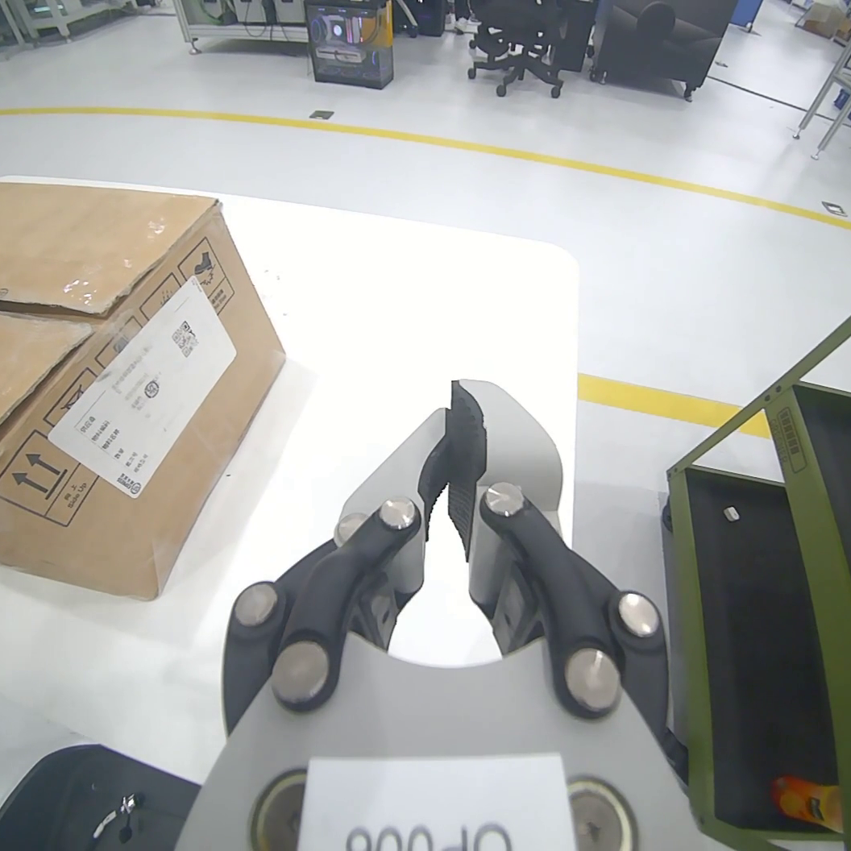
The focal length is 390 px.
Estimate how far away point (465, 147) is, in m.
1.999
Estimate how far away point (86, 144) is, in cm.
185.7
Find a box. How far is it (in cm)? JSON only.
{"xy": [92, 388], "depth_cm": 20.6}
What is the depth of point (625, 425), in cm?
114.2
